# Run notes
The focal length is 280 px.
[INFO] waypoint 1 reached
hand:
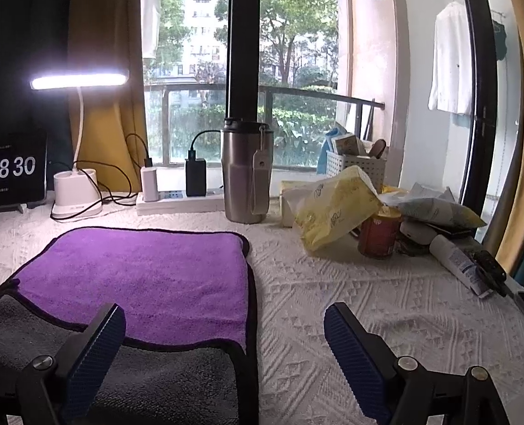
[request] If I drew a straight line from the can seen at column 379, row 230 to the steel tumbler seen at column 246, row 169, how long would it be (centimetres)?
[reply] Roughly 21 centimetres.
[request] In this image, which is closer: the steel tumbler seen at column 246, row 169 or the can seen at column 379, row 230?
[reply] It's the can.
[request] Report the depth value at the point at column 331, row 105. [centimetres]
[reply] The point at column 331, row 105 sits about 231 centimetres away.
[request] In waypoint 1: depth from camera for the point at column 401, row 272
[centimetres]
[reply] Estimated at 33 centimetres.
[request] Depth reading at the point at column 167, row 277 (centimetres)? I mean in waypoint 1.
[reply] It's about 29 centimetres away.
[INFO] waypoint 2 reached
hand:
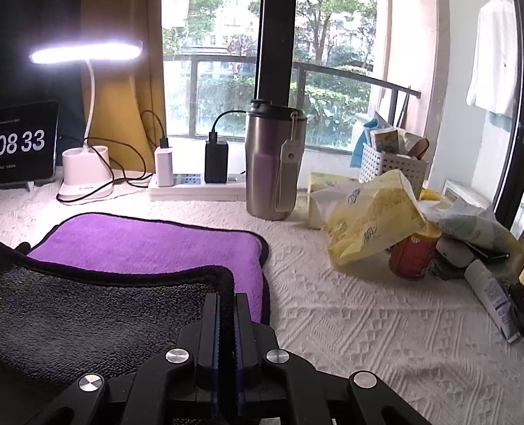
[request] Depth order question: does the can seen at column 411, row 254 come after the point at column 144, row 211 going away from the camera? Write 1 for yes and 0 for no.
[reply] 0
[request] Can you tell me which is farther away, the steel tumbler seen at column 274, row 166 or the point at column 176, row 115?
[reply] the point at column 176, row 115
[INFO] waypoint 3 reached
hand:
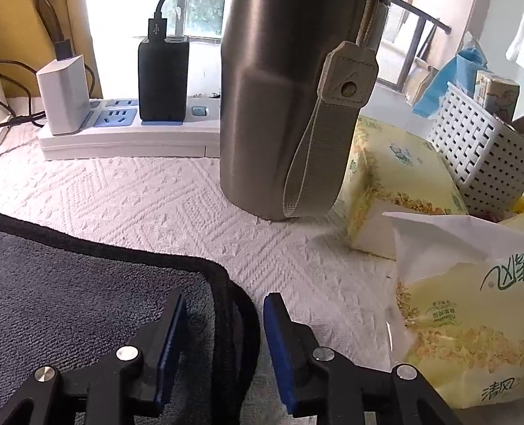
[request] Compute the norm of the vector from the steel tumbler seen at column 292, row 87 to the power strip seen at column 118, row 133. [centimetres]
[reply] Around 14 centimetres.
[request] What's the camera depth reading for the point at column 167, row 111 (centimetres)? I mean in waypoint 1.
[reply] Somewhere near 195 centimetres.
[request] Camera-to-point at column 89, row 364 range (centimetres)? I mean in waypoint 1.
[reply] Around 7 centimetres.
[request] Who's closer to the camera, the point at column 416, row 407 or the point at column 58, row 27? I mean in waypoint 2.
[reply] The point at column 416, row 407, I think.
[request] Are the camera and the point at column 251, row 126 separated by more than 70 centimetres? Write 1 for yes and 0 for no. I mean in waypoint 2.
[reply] 0
